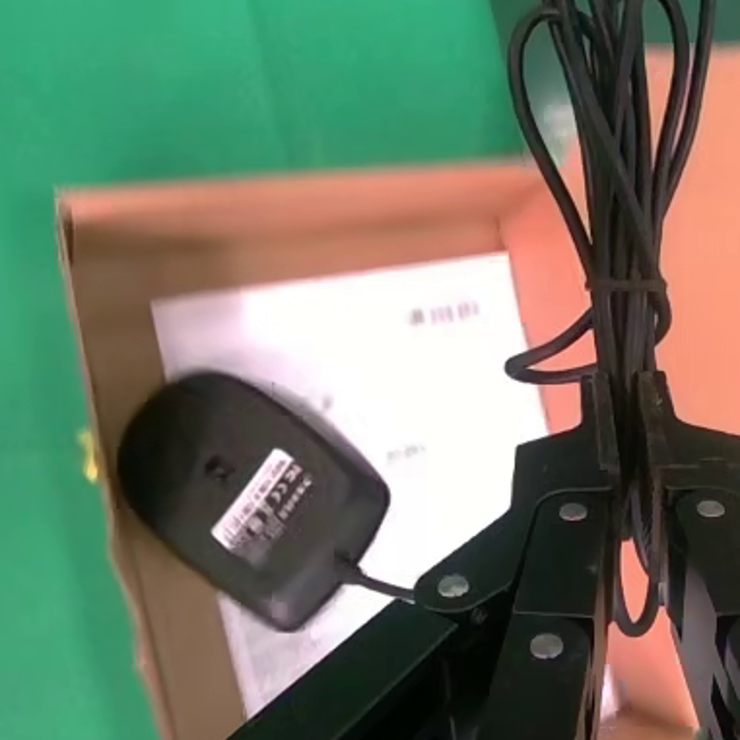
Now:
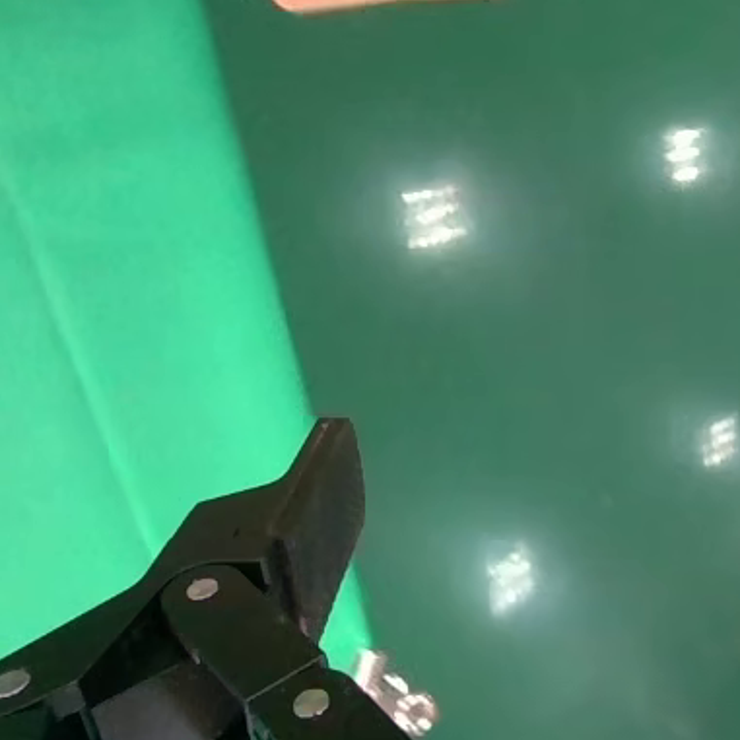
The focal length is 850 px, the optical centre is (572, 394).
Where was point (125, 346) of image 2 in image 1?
out of view
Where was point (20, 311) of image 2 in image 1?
out of view
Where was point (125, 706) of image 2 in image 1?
on the gripper
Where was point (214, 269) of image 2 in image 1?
out of view
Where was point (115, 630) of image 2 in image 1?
on the gripper
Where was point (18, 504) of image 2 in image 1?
out of view
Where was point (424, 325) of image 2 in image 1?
out of view
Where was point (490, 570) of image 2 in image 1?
out of view
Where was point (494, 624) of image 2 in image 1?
out of view
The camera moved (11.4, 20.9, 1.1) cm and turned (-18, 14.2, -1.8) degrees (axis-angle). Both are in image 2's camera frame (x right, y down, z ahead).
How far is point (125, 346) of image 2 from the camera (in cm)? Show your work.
Same point in image 1: out of view, so can't triangulate
Estimated depth ≈ 39.6 cm
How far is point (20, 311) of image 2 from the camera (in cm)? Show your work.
Same point in image 1: out of view, so can't triangulate
Estimated depth ≈ 36.3 cm
